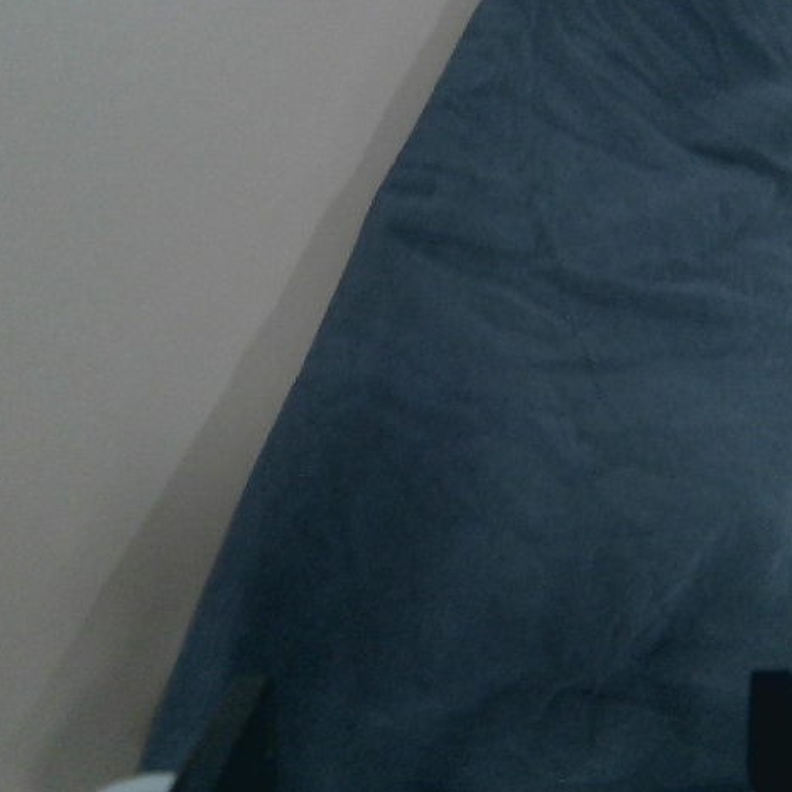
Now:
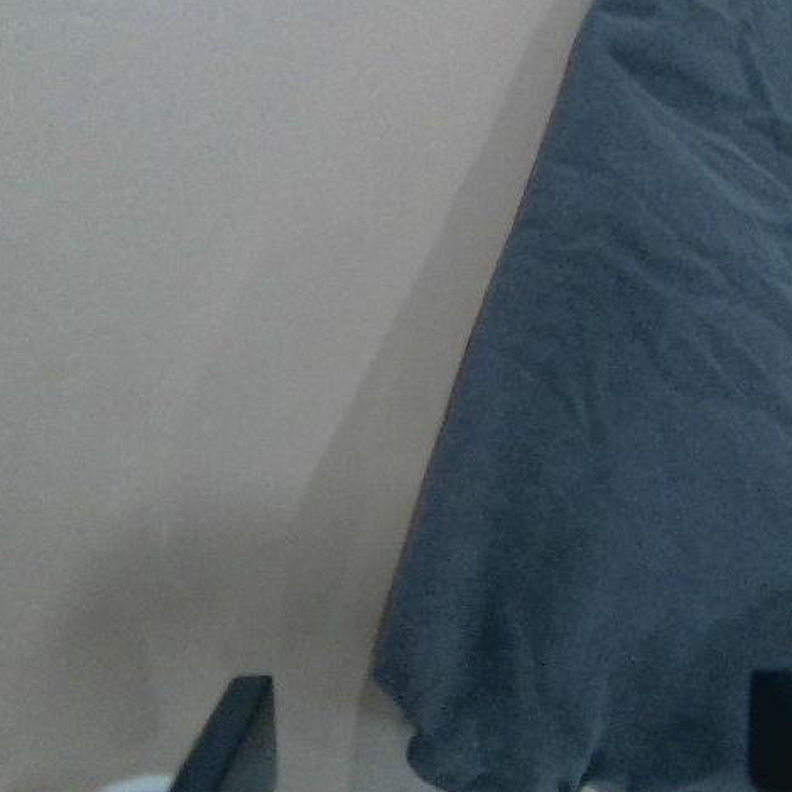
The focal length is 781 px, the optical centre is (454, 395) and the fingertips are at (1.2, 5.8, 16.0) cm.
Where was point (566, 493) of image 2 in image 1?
[314, 615]
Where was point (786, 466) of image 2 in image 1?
[525, 579]
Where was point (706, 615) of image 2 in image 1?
[442, 712]
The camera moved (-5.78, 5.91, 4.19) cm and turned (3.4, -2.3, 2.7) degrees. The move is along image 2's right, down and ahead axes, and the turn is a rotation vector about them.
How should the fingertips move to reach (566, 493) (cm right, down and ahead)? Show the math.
Same point in image 1: (314, 615)
Lens distortion: small
Corrected for the turn = (314, 615) rotated by (-3.4, 2.3, -2.7) degrees = (356, 670)
Shift in x = 356 - 566 = -210 px
Pixels from centre = 356 - 454 = -98 px
Depth = (focal length * move right - pixels from centre * move ahead) / shift = (781 * (-5.78) - (-98) * 4.19) / (-210) = (-4514.18 - (-410.62)) / (-210) = -4103.56 / (-210) = 19.5 cm
Right of the camera = (x - centre x) * depth / focal length = (566 - 454) * 19.5 / 781 = 2.8 cm
Down from the camera = (y - centre y) * depth / focal length = (493 - 395) * 19.5 / 781 = 2.4 cm
From the fingertips = (right, down, depth) - fingertips = (2.8, 2.4, 19.5) - (1.2, 5.8, 16.0) = (1.6, -3.4, 3.5) cm
If I closed now, would that point be between the fingertips? no
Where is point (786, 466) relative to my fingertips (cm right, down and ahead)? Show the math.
Same point in image 1: (525, 579)
Lens distortion: small
Corrected for the turn = (525, 579) rotated by (-3.4, 2.3, -2.7) degrees = (568, 625)
Shift in x = 568 - 786 = -218 px
Pixels from centre = 568 - 454 = 114 px
Depth = (focal length * move right - pixels from centre * move ahead) / shift = (781 * (-5.78) - 114 * 4.19) / (-218) = (-4514.18 - 477.66) / (-218) = -4991.84 / (-218) = 22.9 cm
Right of the camera = (x - centre x) * depth / focal length = (786 - 454) * 22.9 / 781 = 9.7 cm
Down from the camera = (y - centre y) * depth / focal length = (466 - 395) * 22.9 / 781 = 2.1 cm
From the fingertips = (right, down, depth) - fingertips = (9.7, 2.1, 22.9) - (1.2, 5.8, 16.0) = (8.5, -3.7, 6.9) cm
If I closed now, would that point be between the fingertips? no
